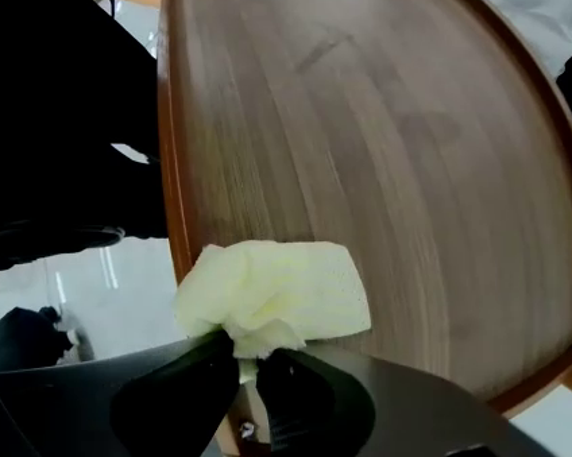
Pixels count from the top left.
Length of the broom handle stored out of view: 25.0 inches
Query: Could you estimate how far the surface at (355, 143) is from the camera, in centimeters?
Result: 11
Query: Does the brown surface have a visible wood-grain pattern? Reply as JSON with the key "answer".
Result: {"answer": "yes"}
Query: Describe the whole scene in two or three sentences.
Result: A black gripper holds a crumpled pale yellow cloth against a brown wood-grain surface with a curved, raised reddish-brown rim. Dark shapes and a pale, shiny floor are visible on the left.
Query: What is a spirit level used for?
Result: A spirit level is used to check whether a surface is perfectly horizontal or vertical.
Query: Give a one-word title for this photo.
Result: Wiping
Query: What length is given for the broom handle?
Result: The broom handle's length is given as 25.0 inches.
